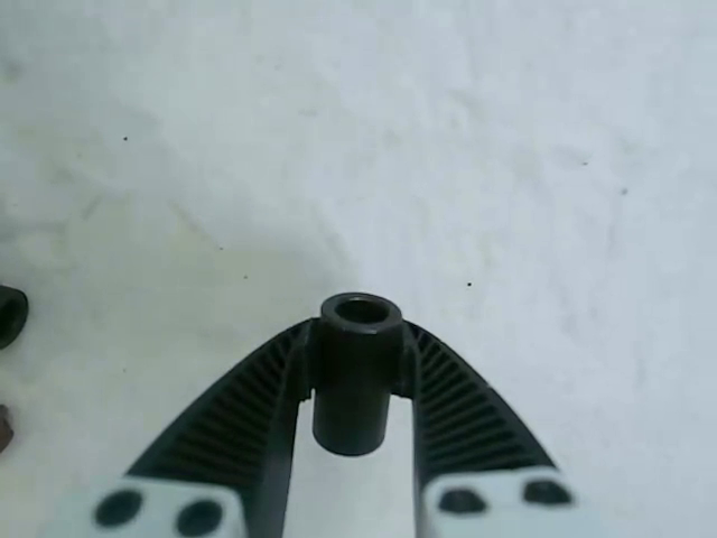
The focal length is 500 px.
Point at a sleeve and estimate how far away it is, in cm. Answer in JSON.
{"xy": [355, 392], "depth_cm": 12.4}
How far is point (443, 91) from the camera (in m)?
0.149
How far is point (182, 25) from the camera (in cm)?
14.2
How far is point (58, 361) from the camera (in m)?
0.158
